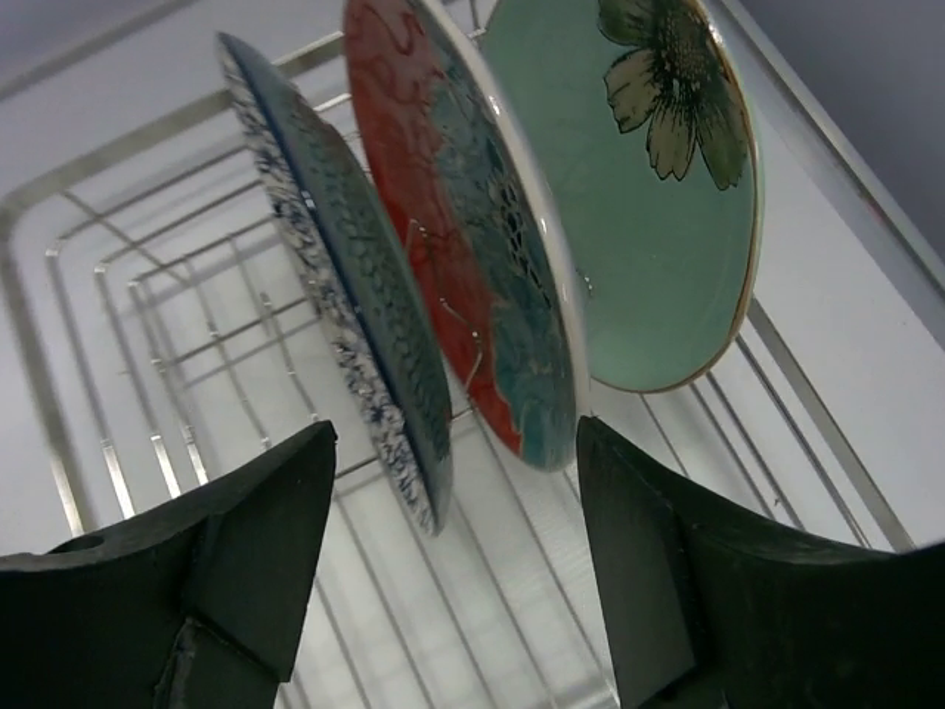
Within the frame, could more equal-width items be lined up side by side to the right of the mint green plate at <622, 87> than to its left?
Options: no | yes
no
Scanning sideways across the image, starting from which edge, left or right, would the mint green plate at <622, 87> turn up later?
Options: right | left
left
To get the rack at <198, 362> centred in the shot as soon as possible, should the camera turn right or left?
Options: right | left
left
Reading the photo right to left like a line of Arabic text, do you come to the rack at <198, 362> after or before the photo's centre?
Options: after | before
after
